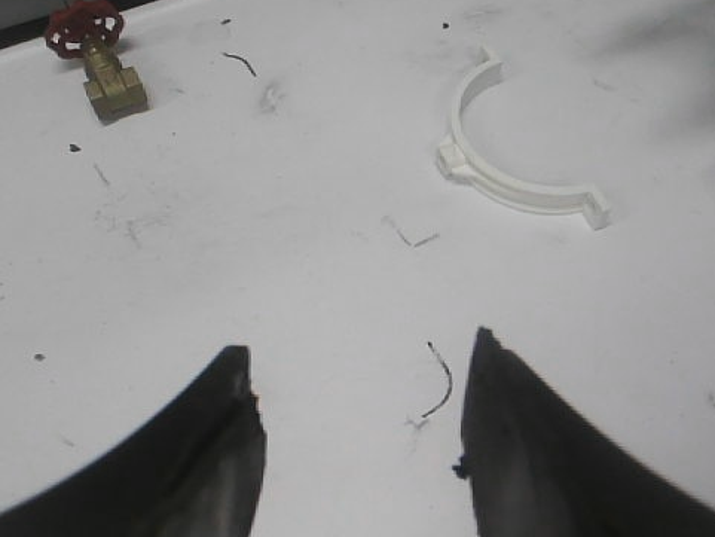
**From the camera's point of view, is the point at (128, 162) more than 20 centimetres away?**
yes

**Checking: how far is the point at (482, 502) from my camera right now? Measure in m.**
~0.116 metres

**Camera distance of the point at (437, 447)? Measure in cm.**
~36.2 centimetres

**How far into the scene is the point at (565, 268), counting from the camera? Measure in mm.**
~416 millimetres

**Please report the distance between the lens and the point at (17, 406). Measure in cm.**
~37.4 centimetres

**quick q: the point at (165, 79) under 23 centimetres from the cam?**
no

